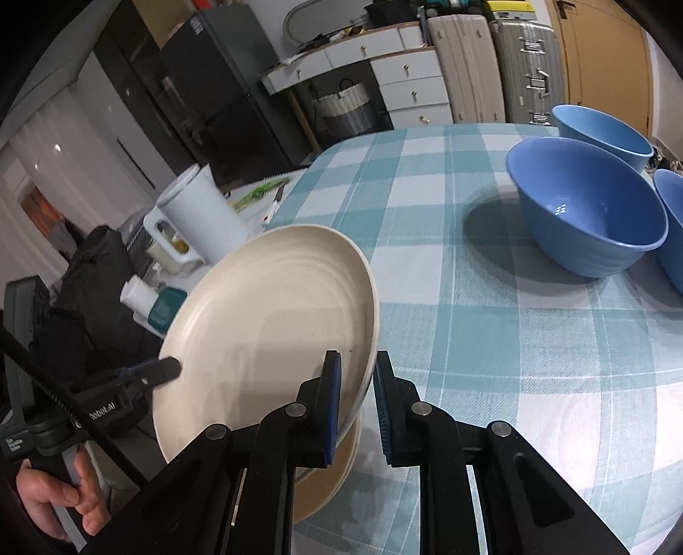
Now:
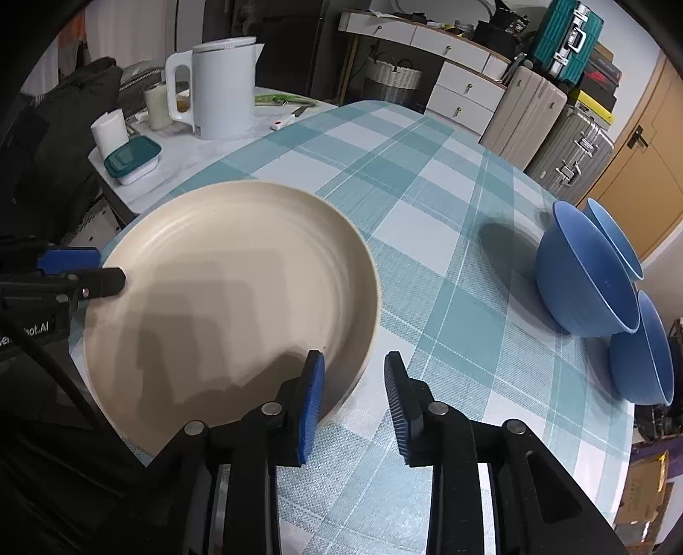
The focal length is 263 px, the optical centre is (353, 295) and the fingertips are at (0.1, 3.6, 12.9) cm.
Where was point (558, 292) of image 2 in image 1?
[558, 252]
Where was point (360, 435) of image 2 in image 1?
[396, 479]
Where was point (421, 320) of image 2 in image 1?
[424, 360]
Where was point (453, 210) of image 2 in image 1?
[429, 223]
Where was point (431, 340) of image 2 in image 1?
[440, 375]
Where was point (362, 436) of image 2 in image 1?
[397, 480]
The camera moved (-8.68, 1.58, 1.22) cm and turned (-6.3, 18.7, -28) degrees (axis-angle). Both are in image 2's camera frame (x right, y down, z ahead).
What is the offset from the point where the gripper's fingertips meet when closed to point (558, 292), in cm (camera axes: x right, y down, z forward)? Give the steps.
Match in image 1: (558, 252)
Lens distortion: too large to triangulate
Depth ≈ 19.5 cm
Right of the camera ≈ 19.6 cm
Down from the camera ≈ -0.3 cm
From the fingertips = (right, down, depth) - fingertips = (19.6, -0.3, 19.5) - (0.1, 3.6, 12.9) = (19.5, -3.9, 6.6) cm
Would the fingertips close on that exact spot? no
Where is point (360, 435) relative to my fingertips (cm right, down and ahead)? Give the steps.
Match in image 1: (396, 479)
Lens distortion: too large to triangulate
Depth ≈ 14.8 cm
Right of the camera ≈ 0.5 cm
Down from the camera ≈ 8.8 cm
From the fingertips = (right, down, depth) - fingertips = (0.5, 8.8, 14.8) - (0.1, 3.6, 12.9) = (0.4, 5.2, 1.9) cm
Would the fingertips close on that exact spot? no
